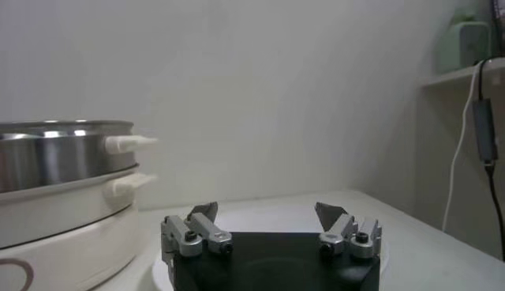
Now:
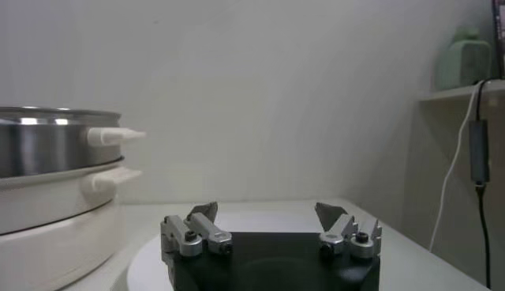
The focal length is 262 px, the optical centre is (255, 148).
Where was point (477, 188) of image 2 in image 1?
[487, 167]
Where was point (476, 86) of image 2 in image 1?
[477, 66]
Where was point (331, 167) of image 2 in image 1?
[338, 158]
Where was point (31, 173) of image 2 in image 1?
[56, 182]
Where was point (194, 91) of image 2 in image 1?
[199, 95]
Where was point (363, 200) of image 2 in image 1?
[373, 189]
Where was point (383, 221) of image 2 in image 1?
[395, 207]
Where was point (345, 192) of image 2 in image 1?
[354, 183]
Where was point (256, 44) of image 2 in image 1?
[255, 44]
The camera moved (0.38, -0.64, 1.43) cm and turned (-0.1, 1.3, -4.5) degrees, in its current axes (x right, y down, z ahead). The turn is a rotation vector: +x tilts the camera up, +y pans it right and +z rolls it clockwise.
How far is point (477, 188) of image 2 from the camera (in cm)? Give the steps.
Match in image 1: (487, 167)
Lens distortion: small
With the camera's turn undone = (487, 167) rotated by (0.1, -1.3, 4.5) degrees = (474, 184)
Shift in y = 184 − 188 = -4 px, too small to triangulate
Depth ≈ 49.1 cm
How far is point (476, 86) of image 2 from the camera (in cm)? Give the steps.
Match in image 1: (477, 66)
Lens distortion: small
With the camera's turn undone = (477, 66) rotated by (0.1, -1.3, 4.5) degrees = (473, 84)
Shift in x = 473 − 476 = -3 px, too small to triangulate
Depth ≈ 50.7 cm
